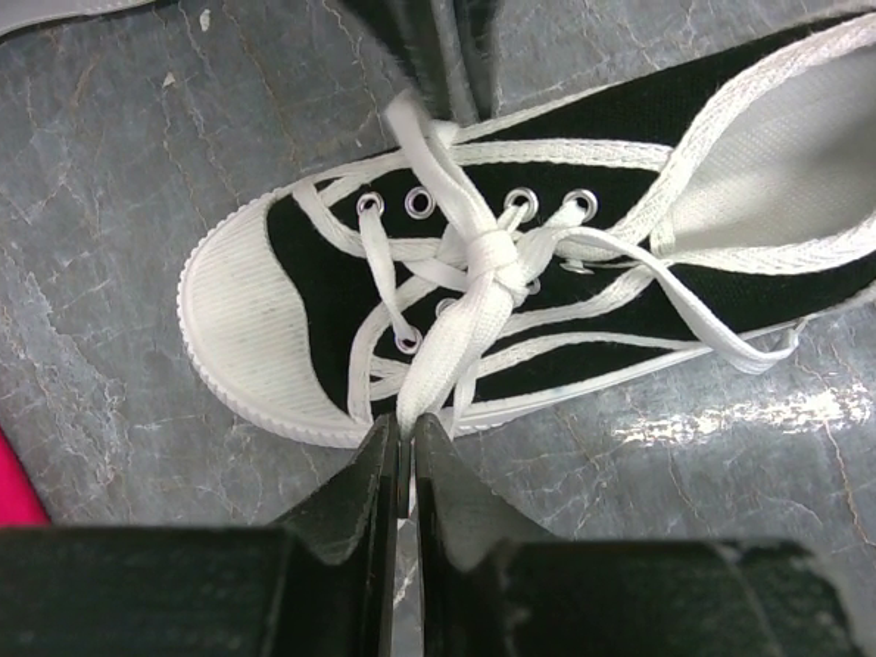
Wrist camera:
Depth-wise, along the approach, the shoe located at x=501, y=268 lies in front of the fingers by two centimetres.
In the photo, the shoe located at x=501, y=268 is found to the right of the gripper.
